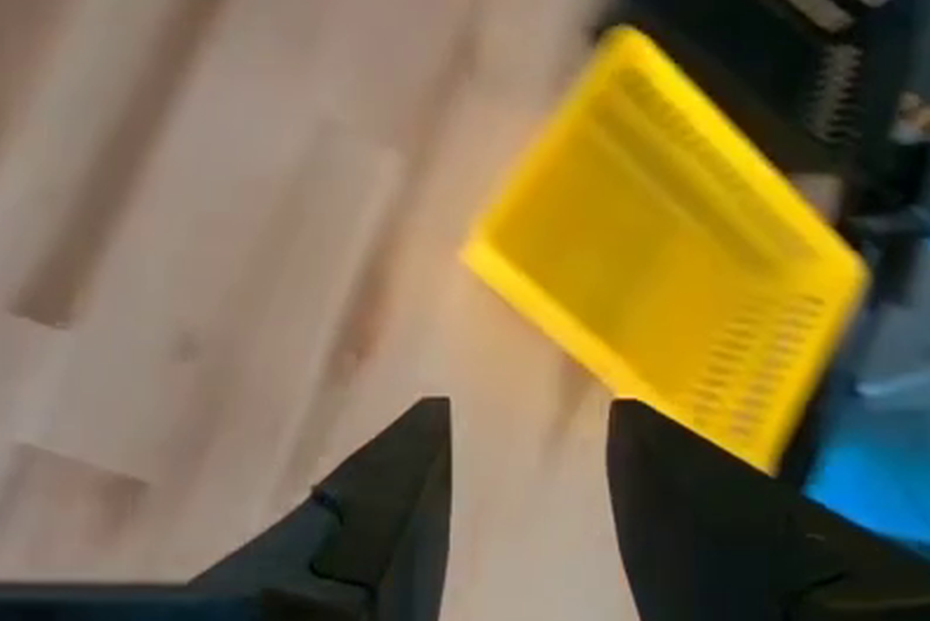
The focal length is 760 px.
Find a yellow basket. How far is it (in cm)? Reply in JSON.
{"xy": [652, 247], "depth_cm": 36.4}
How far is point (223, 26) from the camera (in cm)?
29.7
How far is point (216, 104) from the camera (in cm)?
29.4
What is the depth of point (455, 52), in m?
0.334
